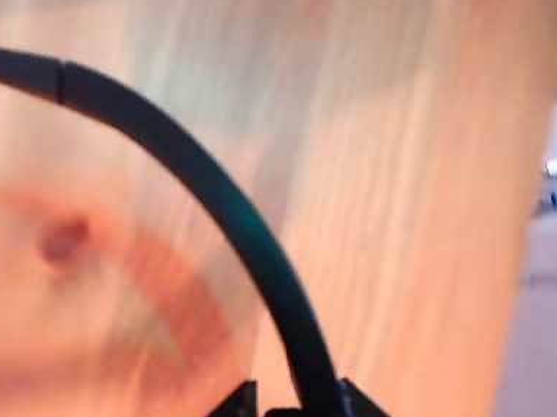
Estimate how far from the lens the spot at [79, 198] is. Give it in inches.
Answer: About 7.8 in from the camera.
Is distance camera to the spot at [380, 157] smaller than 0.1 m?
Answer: no
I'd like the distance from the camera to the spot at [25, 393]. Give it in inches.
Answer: It's 7.7 in away.
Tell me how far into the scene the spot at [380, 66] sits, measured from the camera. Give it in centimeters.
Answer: I'd estimate 21.8 cm.
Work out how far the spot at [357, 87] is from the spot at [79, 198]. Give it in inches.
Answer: I get 3.7 in.
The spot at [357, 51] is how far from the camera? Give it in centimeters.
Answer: It's roughly 21.6 cm from the lens.
